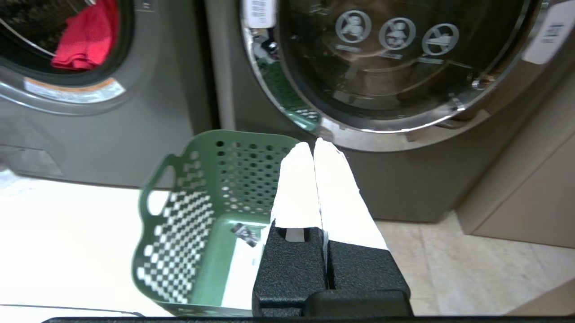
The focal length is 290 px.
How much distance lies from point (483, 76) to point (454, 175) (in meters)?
0.29

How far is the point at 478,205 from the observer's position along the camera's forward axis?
0.83 m

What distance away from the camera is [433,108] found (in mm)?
590

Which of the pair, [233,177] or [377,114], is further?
[233,177]

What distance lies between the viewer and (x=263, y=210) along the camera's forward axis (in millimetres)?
843

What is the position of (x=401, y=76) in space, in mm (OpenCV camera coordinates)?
(212, -162, 552)

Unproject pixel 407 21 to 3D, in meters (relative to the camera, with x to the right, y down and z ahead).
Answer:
(0.196, -0.233, 0.484)

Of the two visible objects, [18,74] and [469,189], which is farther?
[469,189]

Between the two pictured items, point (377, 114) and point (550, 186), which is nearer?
point (377, 114)

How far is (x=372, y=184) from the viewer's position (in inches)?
30.98

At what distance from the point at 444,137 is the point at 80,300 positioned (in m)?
0.91

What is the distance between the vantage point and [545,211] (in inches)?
30.51

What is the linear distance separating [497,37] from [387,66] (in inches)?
7.15

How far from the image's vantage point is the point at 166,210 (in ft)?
1.83

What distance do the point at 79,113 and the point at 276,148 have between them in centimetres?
49.1

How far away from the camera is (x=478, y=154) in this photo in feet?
2.24

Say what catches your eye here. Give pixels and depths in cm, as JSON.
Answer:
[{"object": "laundry basket", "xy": [179, 216], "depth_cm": 62.1}]

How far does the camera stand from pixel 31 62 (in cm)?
69.8
